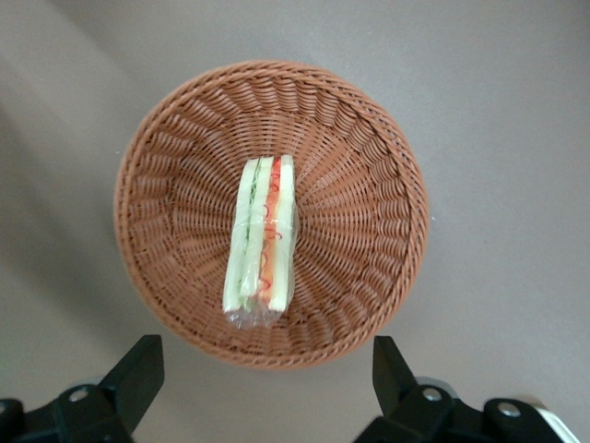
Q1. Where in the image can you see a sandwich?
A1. x=264, y=243

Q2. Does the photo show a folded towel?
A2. no

